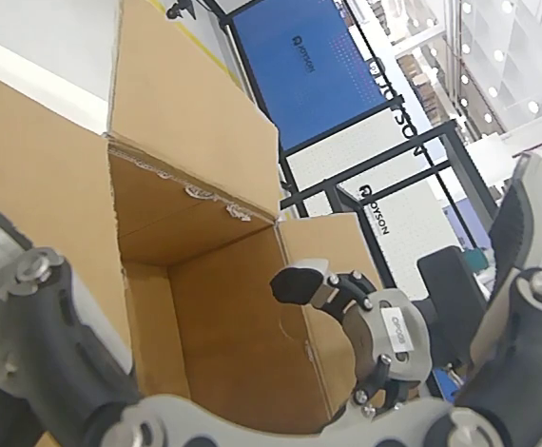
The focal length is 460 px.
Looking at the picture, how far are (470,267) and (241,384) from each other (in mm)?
290

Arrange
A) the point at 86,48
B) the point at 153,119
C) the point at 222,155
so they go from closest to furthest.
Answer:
the point at 153,119 → the point at 222,155 → the point at 86,48

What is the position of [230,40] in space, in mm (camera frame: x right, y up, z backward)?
(-355, 1553, -3729)

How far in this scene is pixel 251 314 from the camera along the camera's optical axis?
1.689ft

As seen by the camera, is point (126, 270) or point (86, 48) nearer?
point (126, 270)

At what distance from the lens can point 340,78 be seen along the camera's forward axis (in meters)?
3.350

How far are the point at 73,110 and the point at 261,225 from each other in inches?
10.05

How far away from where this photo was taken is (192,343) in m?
0.546

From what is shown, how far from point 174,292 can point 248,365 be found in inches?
5.16

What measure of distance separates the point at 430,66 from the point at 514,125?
1.639m

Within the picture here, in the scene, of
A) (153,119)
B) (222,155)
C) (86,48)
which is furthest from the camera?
(86,48)

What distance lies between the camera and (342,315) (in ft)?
1.304

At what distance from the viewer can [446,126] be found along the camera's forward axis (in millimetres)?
1094

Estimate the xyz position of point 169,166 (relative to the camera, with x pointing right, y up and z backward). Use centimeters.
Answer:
(-7.8, 4.4, -35.6)

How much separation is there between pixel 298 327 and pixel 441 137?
0.833 m

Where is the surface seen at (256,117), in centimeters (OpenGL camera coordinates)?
(-1.8, 12.2, -52.2)

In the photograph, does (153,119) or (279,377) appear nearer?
(153,119)

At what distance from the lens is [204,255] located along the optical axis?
1.845ft

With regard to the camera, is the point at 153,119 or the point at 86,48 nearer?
the point at 153,119

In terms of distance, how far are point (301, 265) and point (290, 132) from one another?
316.7 centimetres

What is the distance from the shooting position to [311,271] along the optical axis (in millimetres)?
384

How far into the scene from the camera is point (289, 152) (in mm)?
3445

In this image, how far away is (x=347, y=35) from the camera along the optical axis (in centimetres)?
335.2
